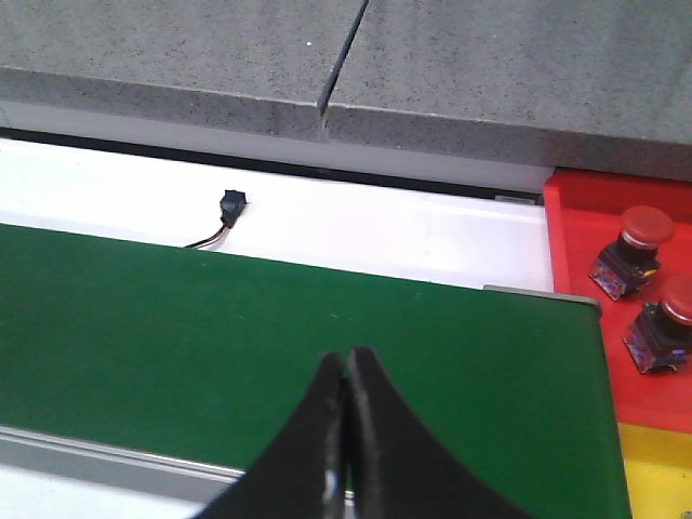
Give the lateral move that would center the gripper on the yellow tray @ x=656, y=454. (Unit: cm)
Something like 20.3cm to the right.

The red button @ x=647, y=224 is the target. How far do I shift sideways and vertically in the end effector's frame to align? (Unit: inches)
It's 8.9in to the right and 2.2in down in the gripper's frame.

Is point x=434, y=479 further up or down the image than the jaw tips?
Point x=434, y=479 is further down in the image.

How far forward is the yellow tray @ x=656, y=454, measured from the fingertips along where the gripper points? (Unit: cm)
18.7cm more.

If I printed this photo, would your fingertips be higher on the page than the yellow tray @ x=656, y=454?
Yes.

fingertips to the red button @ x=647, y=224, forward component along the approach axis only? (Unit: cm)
Approx. 29.0cm.

